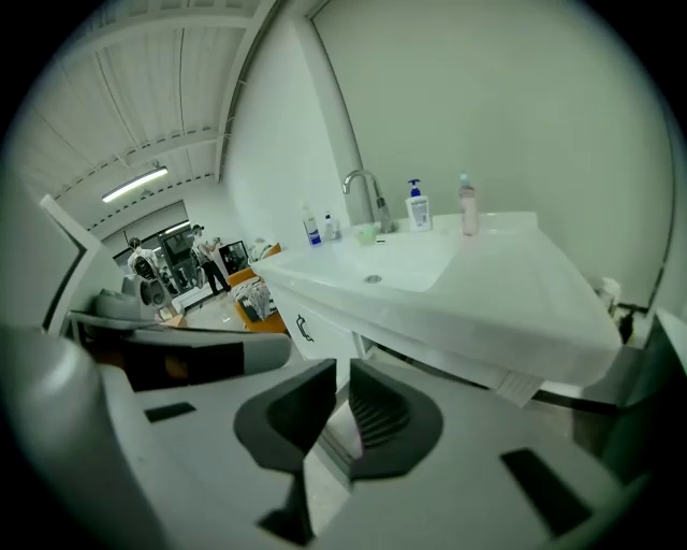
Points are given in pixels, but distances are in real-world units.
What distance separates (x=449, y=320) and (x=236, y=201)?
337.4cm

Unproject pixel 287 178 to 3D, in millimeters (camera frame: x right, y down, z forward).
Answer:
(-431, -733, 1067)

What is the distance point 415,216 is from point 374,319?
0.412m

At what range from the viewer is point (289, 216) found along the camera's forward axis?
1.262 metres

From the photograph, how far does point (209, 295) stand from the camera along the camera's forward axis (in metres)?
3.227

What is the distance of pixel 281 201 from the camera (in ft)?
4.125

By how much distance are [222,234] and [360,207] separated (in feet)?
12.619

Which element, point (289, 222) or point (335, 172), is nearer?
point (335, 172)

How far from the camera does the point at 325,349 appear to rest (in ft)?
1.822

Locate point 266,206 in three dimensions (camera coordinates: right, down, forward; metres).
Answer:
(-0.818, -0.735, 1.527)

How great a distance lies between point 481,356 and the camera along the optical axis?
0.114 meters

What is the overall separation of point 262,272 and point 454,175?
0.870 metres

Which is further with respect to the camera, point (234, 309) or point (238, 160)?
point (234, 309)

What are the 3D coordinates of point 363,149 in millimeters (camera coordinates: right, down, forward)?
(101, -694, 750)

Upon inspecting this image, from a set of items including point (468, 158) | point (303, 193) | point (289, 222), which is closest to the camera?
point (468, 158)

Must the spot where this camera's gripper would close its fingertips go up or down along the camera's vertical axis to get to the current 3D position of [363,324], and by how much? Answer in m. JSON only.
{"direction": "down", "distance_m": 0.039}

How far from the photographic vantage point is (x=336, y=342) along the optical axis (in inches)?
17.53

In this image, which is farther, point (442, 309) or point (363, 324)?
point (363, 324)

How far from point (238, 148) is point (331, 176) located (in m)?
1.889

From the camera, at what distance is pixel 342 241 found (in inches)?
31.55

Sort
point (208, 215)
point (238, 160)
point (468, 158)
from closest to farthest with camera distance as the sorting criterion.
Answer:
1. point (468, 158)
2. point (238, 160)
3. point (208, 215)

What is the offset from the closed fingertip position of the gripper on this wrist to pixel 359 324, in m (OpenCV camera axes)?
(0.035, 0.042, 0.207)

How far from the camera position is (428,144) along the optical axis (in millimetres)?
533

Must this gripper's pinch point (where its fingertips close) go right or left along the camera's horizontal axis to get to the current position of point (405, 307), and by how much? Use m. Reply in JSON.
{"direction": "right", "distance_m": 0.070}

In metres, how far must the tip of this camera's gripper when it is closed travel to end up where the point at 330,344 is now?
0.423

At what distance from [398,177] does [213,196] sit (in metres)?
4.301

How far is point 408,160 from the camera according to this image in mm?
629
